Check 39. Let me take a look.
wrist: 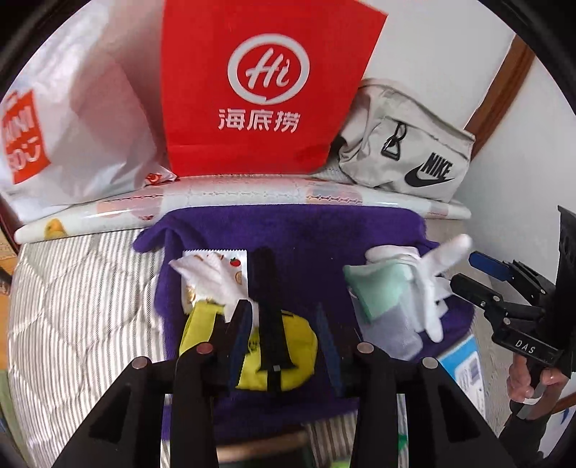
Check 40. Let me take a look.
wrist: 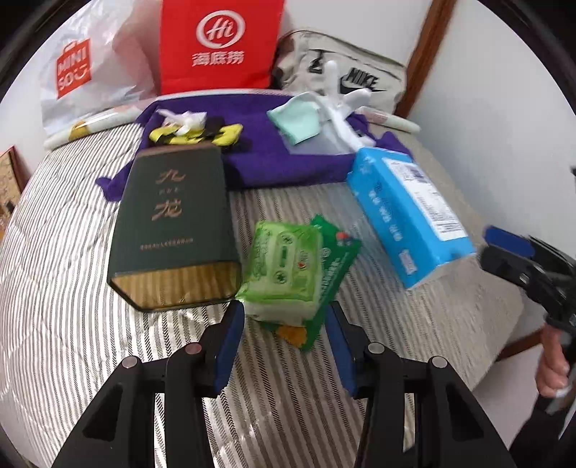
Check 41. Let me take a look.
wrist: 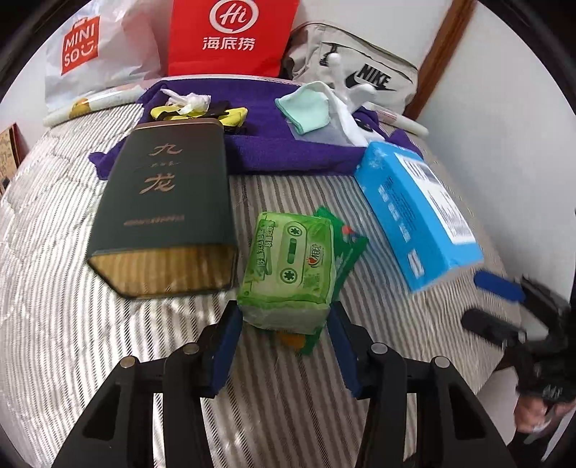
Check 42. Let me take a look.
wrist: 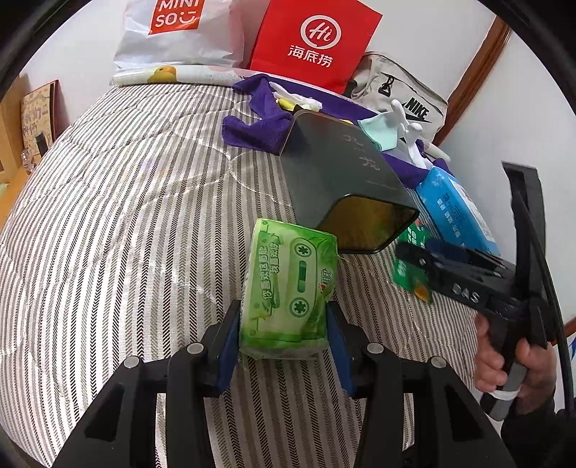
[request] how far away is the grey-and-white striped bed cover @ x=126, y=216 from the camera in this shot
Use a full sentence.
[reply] The distance from the camera to the grey-and-white striped bed cover @ x=126, y=216 is 13.1 centimeters.
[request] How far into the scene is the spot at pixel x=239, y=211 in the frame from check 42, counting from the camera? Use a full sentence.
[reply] The range from the camera to the spot at pixel x=239, y=211 in the frame from check 42 is 16.7 centimeters.
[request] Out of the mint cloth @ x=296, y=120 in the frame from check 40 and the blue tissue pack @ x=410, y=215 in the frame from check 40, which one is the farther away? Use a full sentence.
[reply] Between the mint cloth @ x=296, y=120 in the frame from check 40 and the blue tissue pack @ x=410, y=215 in the frame from check 40, the object deeper in the scene is the mint cloth.
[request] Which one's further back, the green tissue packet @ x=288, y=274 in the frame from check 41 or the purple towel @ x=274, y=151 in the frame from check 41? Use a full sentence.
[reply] Checking the green tissue packet @ x=288, y=274 in the frame from check 41 against the purple towel @ x=274, y=151 in the frame from check 41, the farther from the camera turns out to be the purple towel.
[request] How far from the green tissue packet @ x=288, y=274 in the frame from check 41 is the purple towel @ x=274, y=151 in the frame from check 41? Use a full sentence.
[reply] The distance separating the purple towel @ x=274, y=151 in the frame from check 41 and the green tissue packet @ x=288, y=274 in the frame from check 41 is roughly 12.4 centimeters.
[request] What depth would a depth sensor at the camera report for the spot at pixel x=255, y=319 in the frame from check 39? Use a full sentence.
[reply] Seen from the camera, the spot at pixel x=255, y=319 in the frame from check 39 lies at a depth of 17.7 centimeters.
